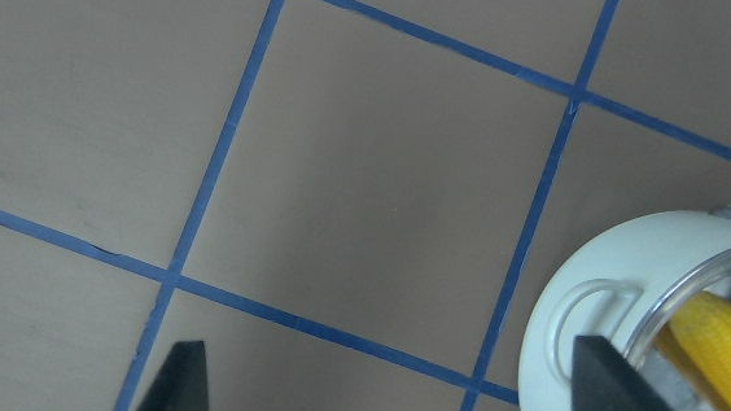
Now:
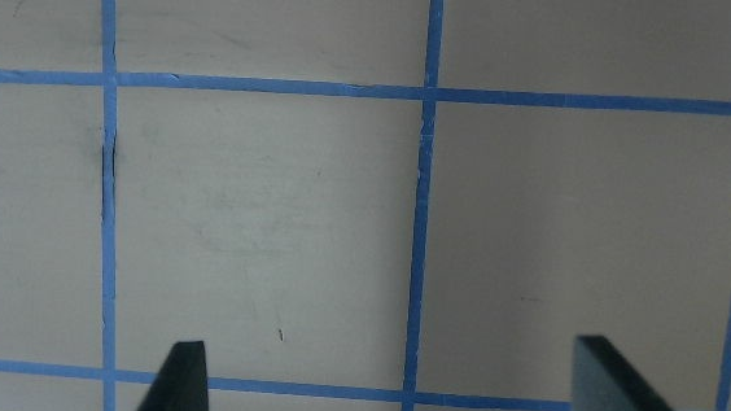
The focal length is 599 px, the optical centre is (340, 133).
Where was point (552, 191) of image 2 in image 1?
[260, 410]
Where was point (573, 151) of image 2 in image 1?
[291, 375]
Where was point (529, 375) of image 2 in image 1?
out of view
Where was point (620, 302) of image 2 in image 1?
out of view
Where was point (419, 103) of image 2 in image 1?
[157, 284]
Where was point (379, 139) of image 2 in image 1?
[106, 309]
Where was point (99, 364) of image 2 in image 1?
out of view
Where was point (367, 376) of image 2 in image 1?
out of view
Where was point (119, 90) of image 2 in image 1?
out of view
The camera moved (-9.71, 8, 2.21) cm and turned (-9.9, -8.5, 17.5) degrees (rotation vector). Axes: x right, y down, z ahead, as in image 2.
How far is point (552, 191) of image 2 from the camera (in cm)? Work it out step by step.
Same point in image 1: (260, 410)
Lens distortion: small
Without the rotation = (260, 410) rotated by (9.9, 8.5, -17.5) degrees = (417, 291)
Parallax in x = 417 - 552 = -135 px
Pixels from centre = 417 - 340 = 77 px
Depth = (focal length * move right - pixels from centre * move ahead) / parallax = (599 * (-9.71) - 77 * 2.21) / (-135) = (-5816.29 - 170.17) / (-135) = -5986.46 / (-135) = 44.3 cm
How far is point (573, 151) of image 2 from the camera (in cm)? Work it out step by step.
Same point in image 1: (291, 375)
Lens distortion: small
Without the rotation = (291, 375) rotated by (9.9, 8.5, -17.5) degrees = (436, 254)
Parallax in x = 436 - 573 = -137 px
Pixels from centre = 436 - 340 = 96 px
Depth = (focal length * move right - pixels from centre * move ahead) / parallax = (599 * (-9.71) - 96 * 2.21) / (-137) = (-5816.29 - 212.16) / (-137) = -6028.45 / (-137) = 44.0 cm
